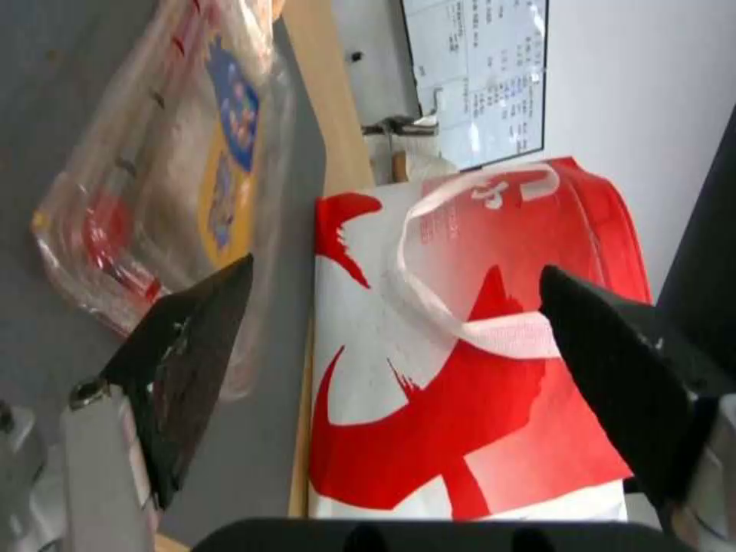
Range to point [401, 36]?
290.5 centimetres.
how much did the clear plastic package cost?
Can't tell from the photo.
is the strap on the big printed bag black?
No, it's white.
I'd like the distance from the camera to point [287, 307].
35.0 centimetres.
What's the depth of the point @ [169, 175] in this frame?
21.3 centimetres.
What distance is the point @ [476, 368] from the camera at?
27.9 centimetres.
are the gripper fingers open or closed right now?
Open.
